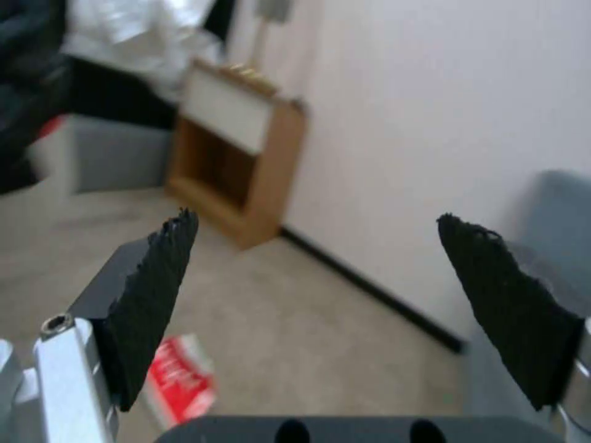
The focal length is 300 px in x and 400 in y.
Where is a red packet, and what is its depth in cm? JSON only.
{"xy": [179, 392], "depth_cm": 53.4}
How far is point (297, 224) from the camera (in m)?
1.371
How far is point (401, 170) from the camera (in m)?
1.190
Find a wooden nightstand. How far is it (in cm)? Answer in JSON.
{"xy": [239, 136], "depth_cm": 105.7}
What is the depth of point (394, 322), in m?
1.184
